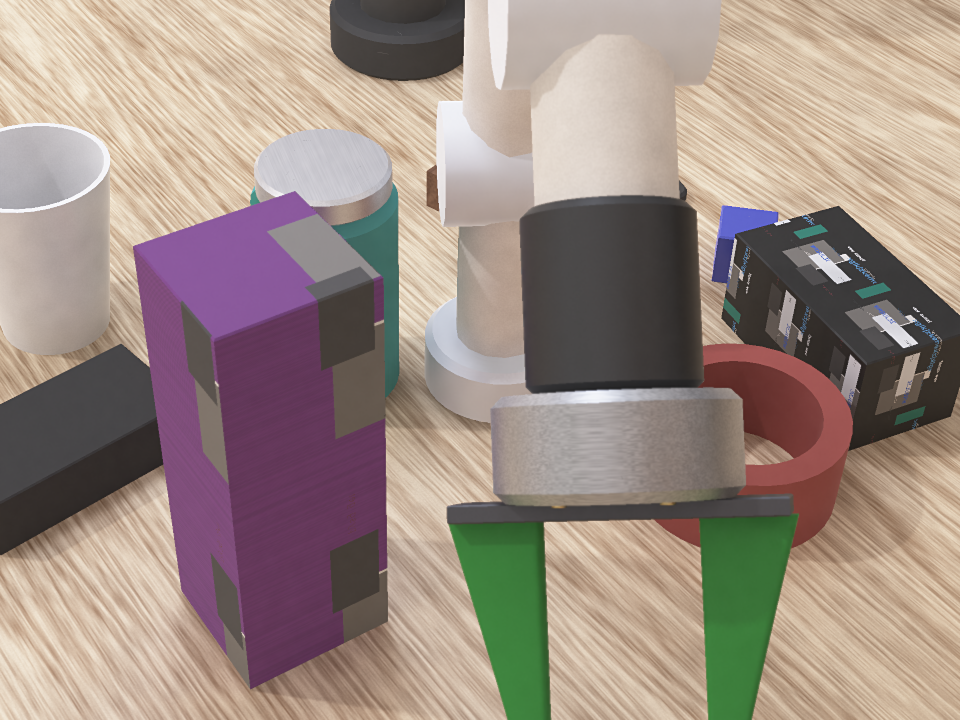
- Tell me the distance between the camera and the box at 847,319. (Unit: cm) No need to be exact. Return JSON.
- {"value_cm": 81}
- Is the camera more than 60 cm away from the cup at 53,238? Return JSON.
- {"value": true}
- Distance from camera: which is greater, the spot at 482,234 or the spot at 679,93? Return JSON.
- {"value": "spot at 679,93"}
- Guess how far the spot at 909,292 is from the lens. (Unit: cm) No need to be exact. Return JSON.
- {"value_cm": 83}
- I'm trying to figure out if the spot at 174,415 or the spot at 166,561 is closer to the camera. Which? Return JSON.
- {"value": "spot at 174,415"}
- Which is nearer to us in this shot, the spot at 803,515 or the spot at 671,242? Return JSON.
- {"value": "spot at 671,242"}
